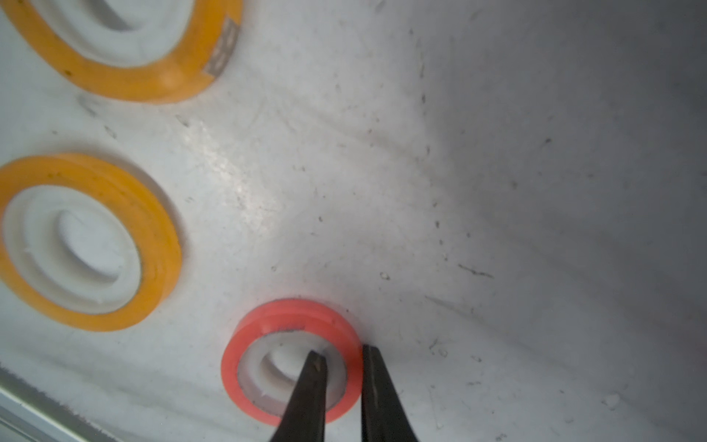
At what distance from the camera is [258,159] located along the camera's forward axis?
73 millimetres

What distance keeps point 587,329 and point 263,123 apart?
0.430ft

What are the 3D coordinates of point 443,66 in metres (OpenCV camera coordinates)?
(0.026, -0.038, 0.065)

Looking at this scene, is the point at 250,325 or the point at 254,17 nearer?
the point at 254,17

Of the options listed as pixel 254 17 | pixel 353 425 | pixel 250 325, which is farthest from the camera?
pixel 353 425

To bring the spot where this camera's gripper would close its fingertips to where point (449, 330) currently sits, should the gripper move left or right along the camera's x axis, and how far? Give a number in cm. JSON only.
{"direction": "right", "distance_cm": 3.8}

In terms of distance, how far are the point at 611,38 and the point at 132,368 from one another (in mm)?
185

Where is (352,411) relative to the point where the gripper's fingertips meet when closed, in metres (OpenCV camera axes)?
(0.003, 0.025, 0.010)

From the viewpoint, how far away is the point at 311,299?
0.287 feet

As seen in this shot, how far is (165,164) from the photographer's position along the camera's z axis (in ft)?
0.241

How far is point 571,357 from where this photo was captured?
95 millimetres

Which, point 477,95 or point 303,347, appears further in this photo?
point 303,347

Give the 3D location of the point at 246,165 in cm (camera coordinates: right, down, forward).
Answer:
(-2.9, -1.5, 7.3)

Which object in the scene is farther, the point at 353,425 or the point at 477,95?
the point at 353,425

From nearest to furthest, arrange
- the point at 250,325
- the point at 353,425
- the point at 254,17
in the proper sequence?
the point at 254,17
the point at 250,325
the point at 353,425

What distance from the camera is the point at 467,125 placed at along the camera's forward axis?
70mm

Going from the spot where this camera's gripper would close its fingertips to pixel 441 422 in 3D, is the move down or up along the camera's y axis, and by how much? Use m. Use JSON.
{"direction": "down", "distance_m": 0.030}

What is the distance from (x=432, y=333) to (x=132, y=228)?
0.104 m

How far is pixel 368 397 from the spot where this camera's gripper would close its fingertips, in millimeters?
25

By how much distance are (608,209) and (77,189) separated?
0.158 m

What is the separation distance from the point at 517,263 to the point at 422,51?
0.226 feet

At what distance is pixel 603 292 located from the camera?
0.087 meters

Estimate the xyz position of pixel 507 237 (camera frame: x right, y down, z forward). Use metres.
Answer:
(0.053, 0.005, 0.080)

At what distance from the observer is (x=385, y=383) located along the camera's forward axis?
7.4 cm

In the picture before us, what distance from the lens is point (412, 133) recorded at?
70 millimetres

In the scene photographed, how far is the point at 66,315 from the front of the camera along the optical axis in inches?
3.21

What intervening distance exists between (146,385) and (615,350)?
0.609 feet
